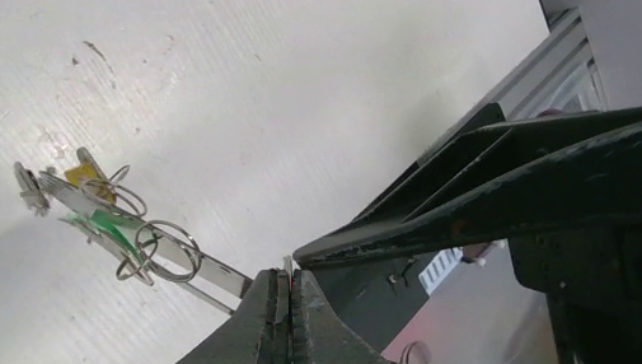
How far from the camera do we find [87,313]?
0.37 meters

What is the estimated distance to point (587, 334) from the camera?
193 millimetres

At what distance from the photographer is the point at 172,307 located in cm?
40.6

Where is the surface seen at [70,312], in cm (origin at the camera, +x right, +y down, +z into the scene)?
(-17.1, 8.9, 36.3)

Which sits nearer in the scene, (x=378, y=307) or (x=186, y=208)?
(x=186, y=208)

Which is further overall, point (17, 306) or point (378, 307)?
point (378, 307)

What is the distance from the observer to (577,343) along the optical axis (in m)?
0.20

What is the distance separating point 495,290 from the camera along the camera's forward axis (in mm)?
648

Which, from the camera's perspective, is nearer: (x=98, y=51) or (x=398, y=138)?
(x=98, y=51)

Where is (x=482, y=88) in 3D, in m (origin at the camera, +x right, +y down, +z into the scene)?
(0.176, -0.101, 0.617)

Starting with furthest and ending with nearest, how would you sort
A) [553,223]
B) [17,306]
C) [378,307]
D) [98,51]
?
[378,307] → [98,51] → [17,306] → [553,223]

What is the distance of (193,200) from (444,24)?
0.33 m

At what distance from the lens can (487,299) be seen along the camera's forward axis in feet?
2.10

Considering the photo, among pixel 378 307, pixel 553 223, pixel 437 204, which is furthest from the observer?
pixel 378 307

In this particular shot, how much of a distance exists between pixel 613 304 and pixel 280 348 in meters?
0.12

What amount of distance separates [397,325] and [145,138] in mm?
309

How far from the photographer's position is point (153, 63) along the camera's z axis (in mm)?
397

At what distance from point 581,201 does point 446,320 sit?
1.604 ft

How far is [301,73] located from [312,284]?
0.37 m

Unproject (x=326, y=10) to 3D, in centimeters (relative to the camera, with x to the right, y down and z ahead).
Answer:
(0.4, -14.8, 48.8)

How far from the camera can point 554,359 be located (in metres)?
0.73

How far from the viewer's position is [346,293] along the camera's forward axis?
509 millimetres

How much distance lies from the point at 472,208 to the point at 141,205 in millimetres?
296
